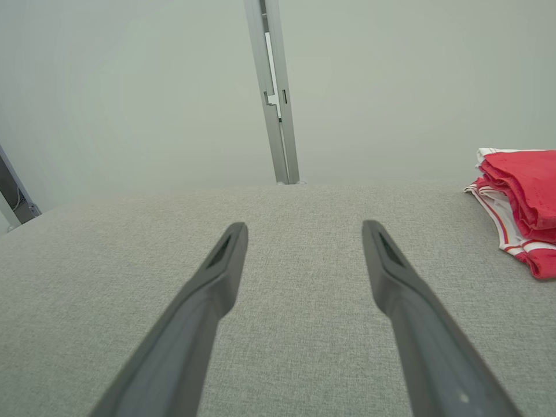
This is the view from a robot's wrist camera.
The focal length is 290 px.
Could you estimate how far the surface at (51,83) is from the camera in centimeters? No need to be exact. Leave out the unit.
90

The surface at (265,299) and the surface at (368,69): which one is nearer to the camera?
surface at (265,299)

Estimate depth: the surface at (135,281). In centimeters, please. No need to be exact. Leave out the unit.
33

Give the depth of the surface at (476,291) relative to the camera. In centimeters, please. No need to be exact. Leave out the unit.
24

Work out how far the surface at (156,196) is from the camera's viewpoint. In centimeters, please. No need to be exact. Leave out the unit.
57

